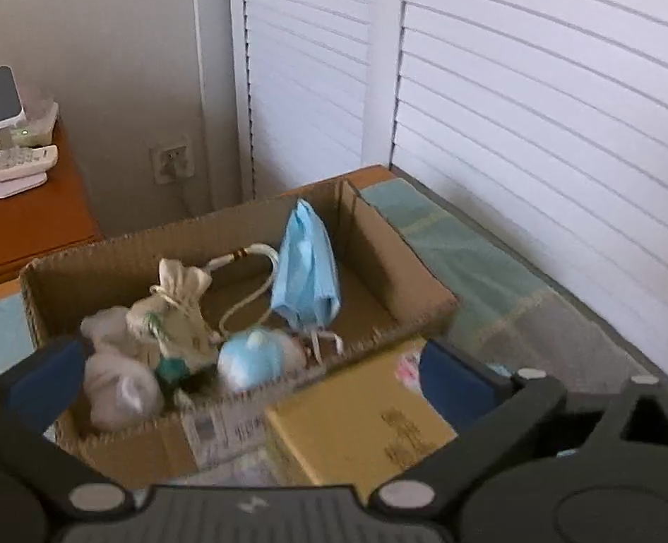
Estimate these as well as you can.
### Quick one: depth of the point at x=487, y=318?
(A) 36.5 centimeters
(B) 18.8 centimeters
(A)

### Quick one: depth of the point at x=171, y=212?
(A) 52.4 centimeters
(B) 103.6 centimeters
(B)

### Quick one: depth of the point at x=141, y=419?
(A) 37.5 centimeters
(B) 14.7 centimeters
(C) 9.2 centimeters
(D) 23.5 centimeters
(D)

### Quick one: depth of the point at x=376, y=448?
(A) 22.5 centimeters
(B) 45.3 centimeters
(A)

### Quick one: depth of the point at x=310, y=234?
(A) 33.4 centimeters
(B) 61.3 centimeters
(A)

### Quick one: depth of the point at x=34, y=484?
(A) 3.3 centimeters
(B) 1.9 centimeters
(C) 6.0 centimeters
(C)

